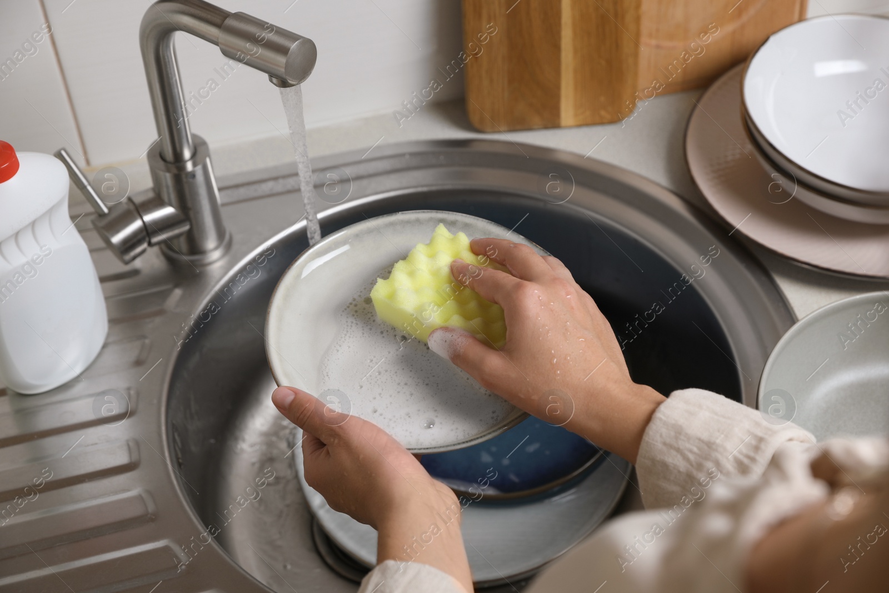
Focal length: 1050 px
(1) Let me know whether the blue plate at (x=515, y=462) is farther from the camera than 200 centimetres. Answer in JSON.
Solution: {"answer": false}
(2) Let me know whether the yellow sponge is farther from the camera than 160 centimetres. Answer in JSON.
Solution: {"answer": false}
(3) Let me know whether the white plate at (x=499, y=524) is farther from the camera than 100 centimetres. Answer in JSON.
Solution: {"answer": false}
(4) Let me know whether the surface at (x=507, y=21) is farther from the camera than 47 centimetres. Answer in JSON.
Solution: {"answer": true}
